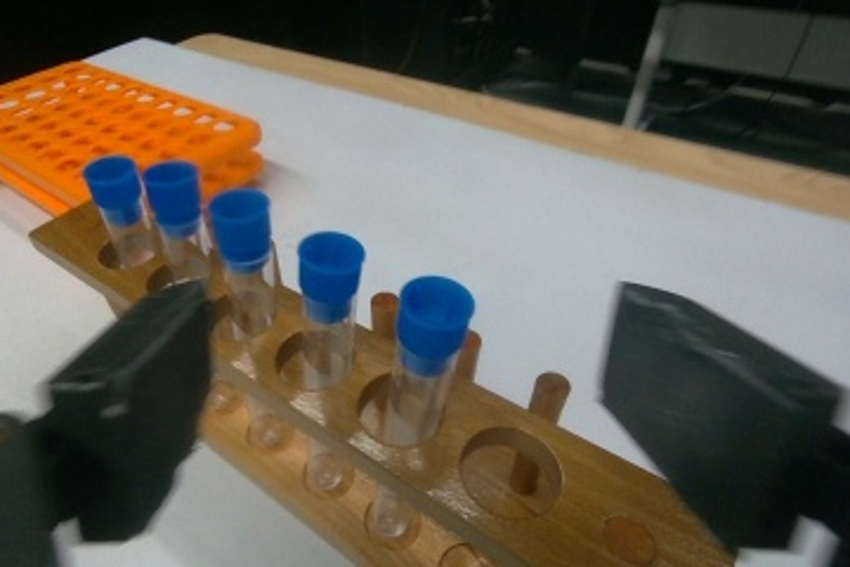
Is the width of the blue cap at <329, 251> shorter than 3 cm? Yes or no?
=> yes
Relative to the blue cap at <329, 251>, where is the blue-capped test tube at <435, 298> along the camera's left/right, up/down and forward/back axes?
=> right: 2.4 cm, down: 1.1 cm and back: 1.3 cm
